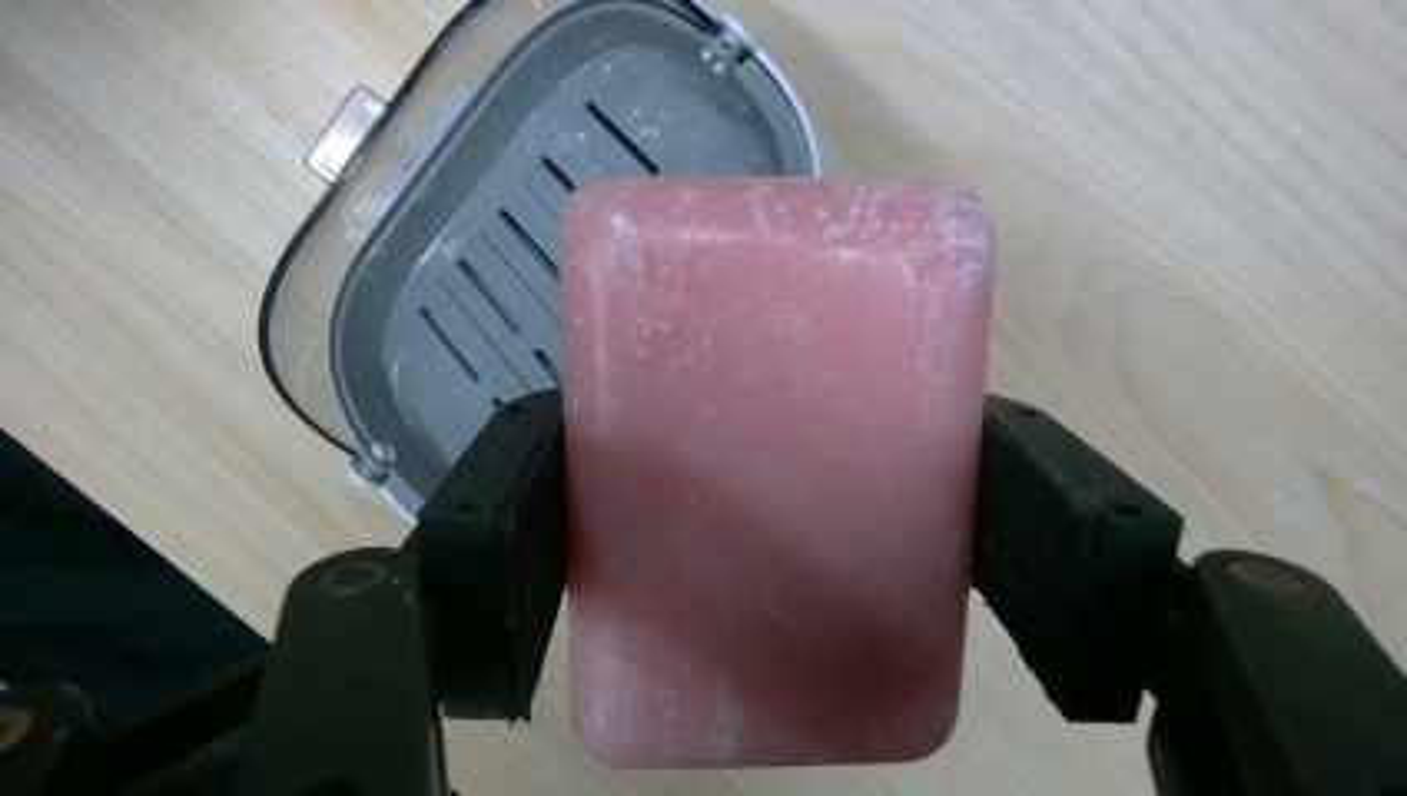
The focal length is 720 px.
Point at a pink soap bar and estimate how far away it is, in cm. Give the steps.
Pixel: (778, 300)
Edge pixels: (569, 472), (973, 472)
Apparent span = 973 - 569 = 404 px
True span: about 4.7 cm
Depth = focal length * true span / apparent span = 720 * 4.7 / 404 = 8.4 cm
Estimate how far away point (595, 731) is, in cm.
8.9
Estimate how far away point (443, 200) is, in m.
0.17
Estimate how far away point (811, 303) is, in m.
0.08
